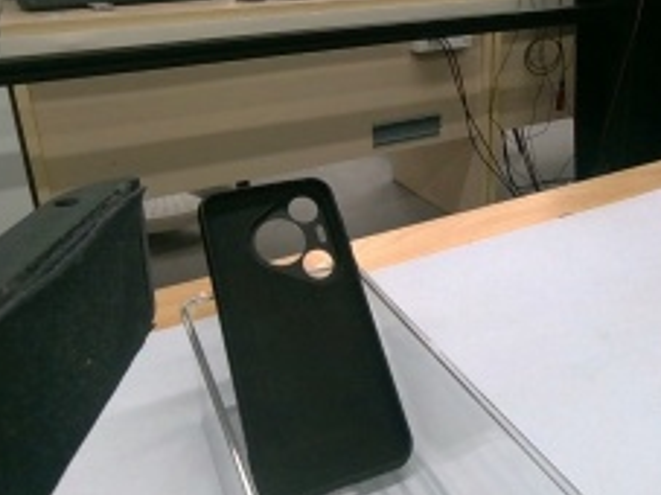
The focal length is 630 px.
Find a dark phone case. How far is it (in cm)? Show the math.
Pixel: (327, 429)
Edges: (227, 357), (370, 316)
Span in the image = sqrt((370 - 227)**2 + (357 - 316)**2) = 149 px
Physical span ~ 7.6 cm
Distance = focal length * physical span / span in the image = 630 * 7.6 / 149 = 32.1 cm
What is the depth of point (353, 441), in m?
0.307
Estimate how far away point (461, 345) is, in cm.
41.0
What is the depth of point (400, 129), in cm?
174.1
